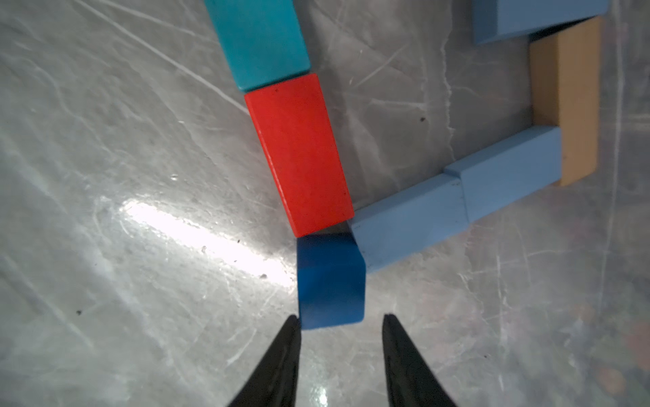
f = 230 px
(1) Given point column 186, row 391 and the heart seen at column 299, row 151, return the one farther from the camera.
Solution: Point column 186, row 391.
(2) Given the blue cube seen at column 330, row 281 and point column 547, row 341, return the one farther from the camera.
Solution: Point column 547, row 341.
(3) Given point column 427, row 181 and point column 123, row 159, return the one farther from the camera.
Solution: Point column 427, row 181.
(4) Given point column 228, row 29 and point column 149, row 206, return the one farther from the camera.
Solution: Point column 149, row 206.
